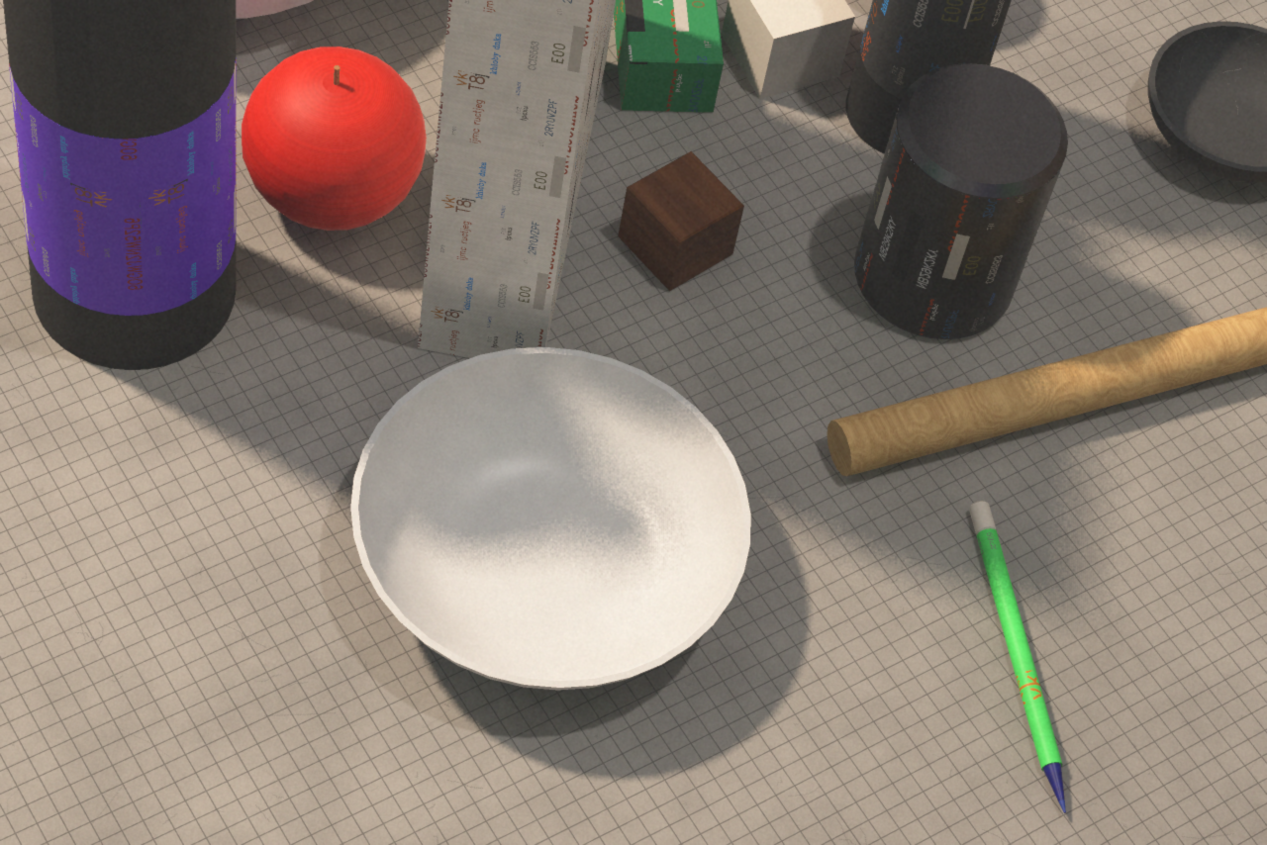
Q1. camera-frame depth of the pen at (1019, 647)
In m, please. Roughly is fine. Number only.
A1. 1.2

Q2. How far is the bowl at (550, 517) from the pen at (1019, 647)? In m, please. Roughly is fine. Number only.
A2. 0.2

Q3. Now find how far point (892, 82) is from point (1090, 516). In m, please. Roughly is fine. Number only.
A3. 0.2

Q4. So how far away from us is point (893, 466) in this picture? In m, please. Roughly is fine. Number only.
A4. 1.2

